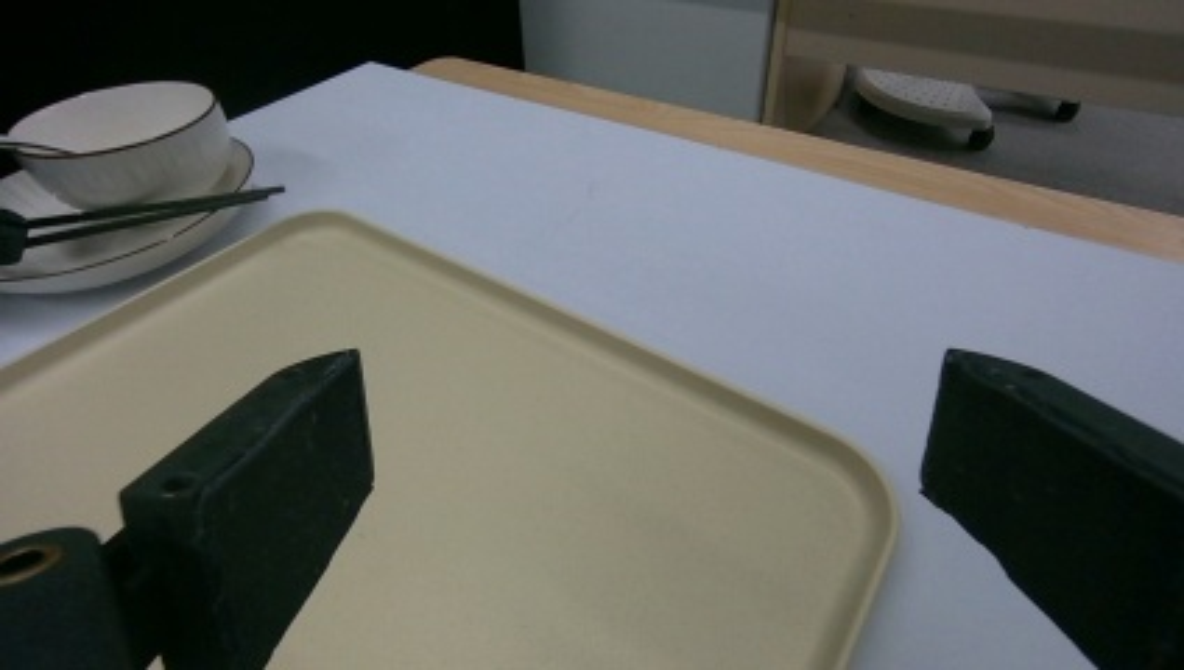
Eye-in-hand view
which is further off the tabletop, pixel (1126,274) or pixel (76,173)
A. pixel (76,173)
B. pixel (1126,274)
A
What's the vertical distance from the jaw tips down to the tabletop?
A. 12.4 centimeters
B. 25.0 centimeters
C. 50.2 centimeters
A
